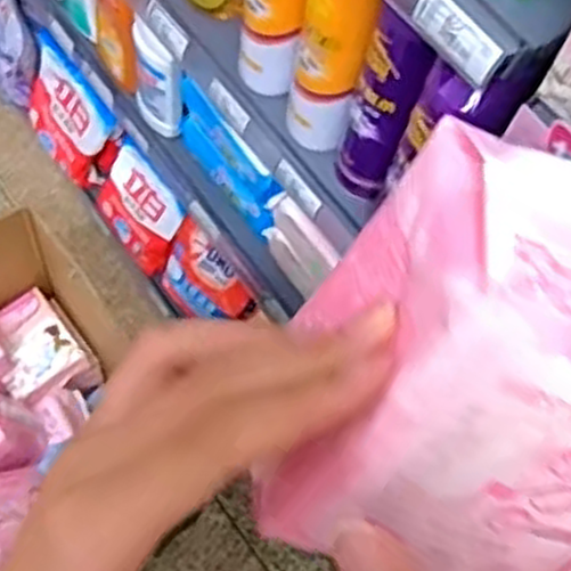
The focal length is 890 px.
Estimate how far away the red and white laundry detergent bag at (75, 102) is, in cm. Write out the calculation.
Opposite edges: (41, 30), (84, 190)
Actual span ≈ 27.6 cm
Span in pixels = √((84 - 41)² + (190 - 30)²) = 166 px
Distance from the camera = focal length × actual span / span in pixels = 890 × 27.6 / 166 = 148.0 cm
